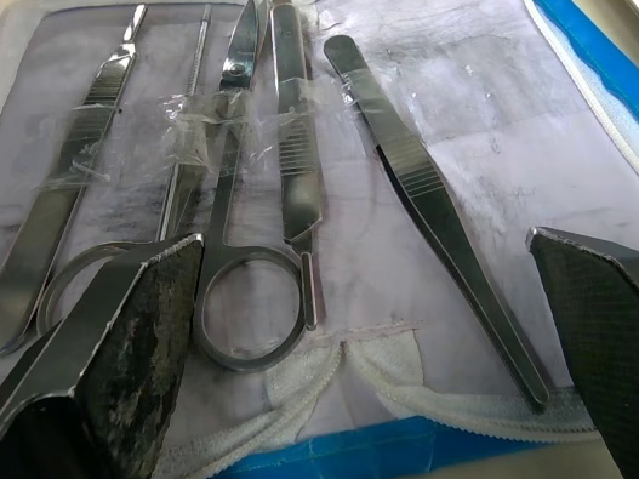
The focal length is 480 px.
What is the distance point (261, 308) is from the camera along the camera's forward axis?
9.8 centimetres

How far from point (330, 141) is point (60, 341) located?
0.079 meters

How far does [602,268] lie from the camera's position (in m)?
0.074

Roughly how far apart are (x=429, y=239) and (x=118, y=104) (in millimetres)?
95

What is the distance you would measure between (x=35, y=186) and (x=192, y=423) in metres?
0.073

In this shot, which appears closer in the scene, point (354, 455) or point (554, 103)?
point (354, 455)

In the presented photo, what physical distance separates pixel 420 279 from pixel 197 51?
10.2cm

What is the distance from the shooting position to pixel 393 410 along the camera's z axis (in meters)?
0.084

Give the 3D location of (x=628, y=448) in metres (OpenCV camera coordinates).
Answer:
(0.045, 0.030, 0.070)

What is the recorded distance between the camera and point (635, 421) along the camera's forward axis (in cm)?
6.8

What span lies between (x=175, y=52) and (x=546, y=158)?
113mm

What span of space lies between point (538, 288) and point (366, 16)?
0.344ft

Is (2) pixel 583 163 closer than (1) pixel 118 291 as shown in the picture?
No

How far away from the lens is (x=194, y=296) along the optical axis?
96 millimetres

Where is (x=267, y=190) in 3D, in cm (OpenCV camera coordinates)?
(-1.2, -1.2, 11.3)

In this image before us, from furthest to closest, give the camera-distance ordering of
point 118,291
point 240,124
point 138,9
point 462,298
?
point 138,9 → point 240,124 → point 462,298 → point 118,291

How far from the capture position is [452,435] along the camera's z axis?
0.273 feet

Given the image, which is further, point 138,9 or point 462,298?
point 138,9

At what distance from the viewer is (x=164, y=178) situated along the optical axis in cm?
11.5

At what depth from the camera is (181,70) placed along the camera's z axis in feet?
0.465

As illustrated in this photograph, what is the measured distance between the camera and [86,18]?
0.543 feet

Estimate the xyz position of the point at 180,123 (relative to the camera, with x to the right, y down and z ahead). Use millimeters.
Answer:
(-38, -32, 127)

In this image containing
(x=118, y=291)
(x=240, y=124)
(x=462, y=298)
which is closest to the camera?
(x=118, y=291)
